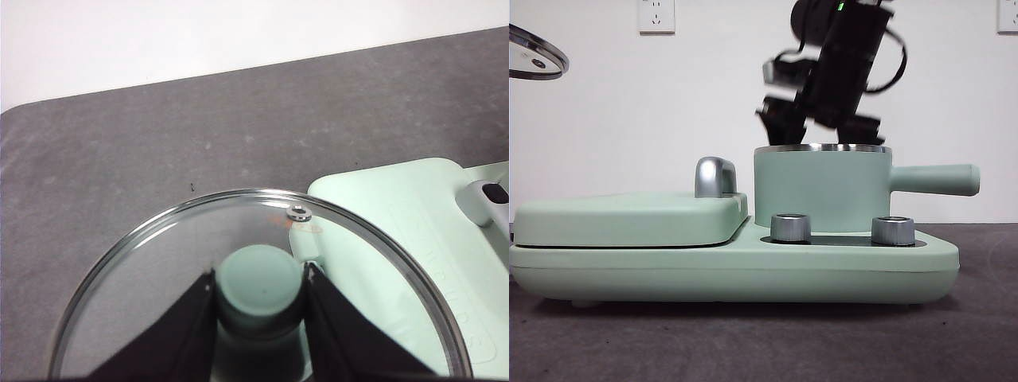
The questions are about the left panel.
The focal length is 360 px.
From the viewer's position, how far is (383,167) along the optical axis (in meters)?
0.38

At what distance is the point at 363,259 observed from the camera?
17.9 cm

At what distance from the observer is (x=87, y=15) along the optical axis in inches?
22.53

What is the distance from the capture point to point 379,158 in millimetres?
509

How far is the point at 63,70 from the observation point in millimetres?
631

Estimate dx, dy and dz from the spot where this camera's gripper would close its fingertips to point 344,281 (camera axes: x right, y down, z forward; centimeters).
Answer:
(4.1, 1.7, 4.5)

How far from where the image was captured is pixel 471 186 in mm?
318

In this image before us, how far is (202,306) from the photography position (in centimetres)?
9.1

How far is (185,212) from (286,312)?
0.306ft

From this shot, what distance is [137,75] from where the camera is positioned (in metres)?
0.66

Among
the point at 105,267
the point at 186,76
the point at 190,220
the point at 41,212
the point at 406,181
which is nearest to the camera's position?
the point at 105,267

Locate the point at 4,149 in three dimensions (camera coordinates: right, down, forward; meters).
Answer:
(-0.414, -0.067, 0.585)

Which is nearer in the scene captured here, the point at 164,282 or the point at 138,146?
the point at 164,282

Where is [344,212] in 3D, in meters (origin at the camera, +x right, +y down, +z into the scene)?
(0.043, 0.011, 0.186)

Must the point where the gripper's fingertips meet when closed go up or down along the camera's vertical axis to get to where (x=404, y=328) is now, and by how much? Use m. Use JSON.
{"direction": "down", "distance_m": 0.034}

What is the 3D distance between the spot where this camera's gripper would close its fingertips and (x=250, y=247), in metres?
0.01

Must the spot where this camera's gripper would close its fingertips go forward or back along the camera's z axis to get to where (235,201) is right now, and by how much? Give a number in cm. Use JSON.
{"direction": "forward", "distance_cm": 5.7}

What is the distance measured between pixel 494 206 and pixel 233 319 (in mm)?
273

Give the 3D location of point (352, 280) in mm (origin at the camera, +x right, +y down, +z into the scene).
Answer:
(45, 44, 177)

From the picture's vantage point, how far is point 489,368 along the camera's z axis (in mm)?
249

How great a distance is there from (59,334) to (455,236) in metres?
0.31

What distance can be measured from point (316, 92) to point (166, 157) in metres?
0.28

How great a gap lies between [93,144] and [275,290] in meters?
0.55

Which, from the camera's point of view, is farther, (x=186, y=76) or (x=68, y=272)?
(x=186, y=76)

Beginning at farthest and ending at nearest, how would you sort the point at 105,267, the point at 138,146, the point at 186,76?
the point at 186,76, the point at 138,146, the point at 105,267

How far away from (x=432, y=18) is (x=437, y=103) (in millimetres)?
216

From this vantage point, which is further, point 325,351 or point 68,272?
point 68,272
